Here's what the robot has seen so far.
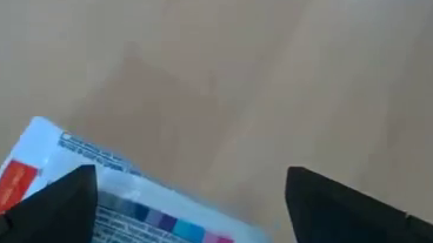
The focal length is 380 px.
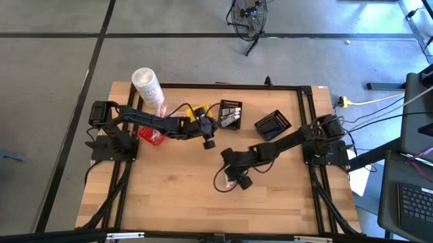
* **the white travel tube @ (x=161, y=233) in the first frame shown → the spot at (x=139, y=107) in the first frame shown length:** 48 millimetres
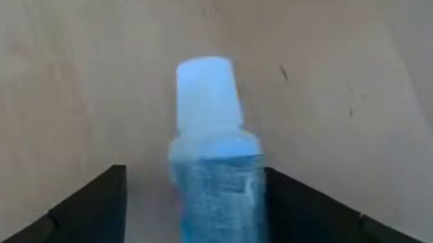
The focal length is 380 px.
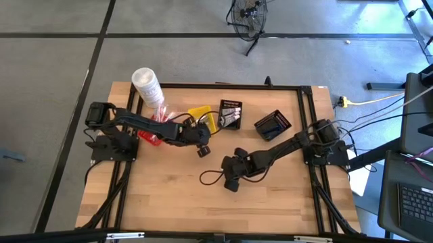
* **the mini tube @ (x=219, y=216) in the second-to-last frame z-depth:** 97 millimetres
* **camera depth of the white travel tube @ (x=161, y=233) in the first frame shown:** 101 millimetres
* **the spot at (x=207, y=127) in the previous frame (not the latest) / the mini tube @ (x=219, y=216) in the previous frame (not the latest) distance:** 24 millimetres
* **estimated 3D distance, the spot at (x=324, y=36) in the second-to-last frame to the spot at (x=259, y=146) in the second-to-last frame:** 37 millimetres
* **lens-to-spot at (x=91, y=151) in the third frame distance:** 104 millimetres
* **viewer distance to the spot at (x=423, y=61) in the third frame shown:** 117 millimetres
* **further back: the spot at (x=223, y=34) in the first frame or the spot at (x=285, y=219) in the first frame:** The spot at (x=223, y=34) in the first frame
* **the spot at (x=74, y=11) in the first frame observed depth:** 139 millimetres
